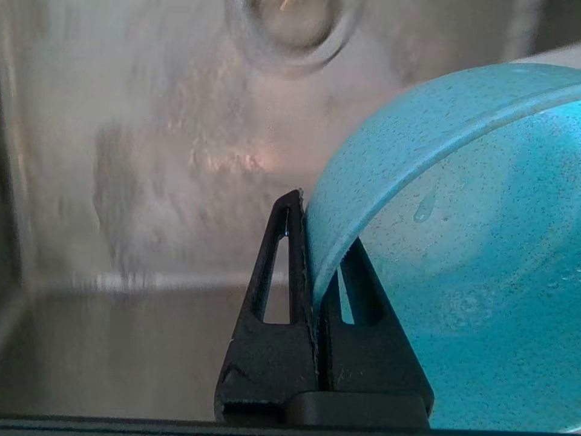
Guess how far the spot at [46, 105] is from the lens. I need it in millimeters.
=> It's 332 mm away.
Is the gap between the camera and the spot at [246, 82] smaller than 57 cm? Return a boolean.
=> True
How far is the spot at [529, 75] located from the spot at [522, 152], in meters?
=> Just about 0.054 m.
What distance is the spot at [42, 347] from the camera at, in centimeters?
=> The depth is 31.1 cm.
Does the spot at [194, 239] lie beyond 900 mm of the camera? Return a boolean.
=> False
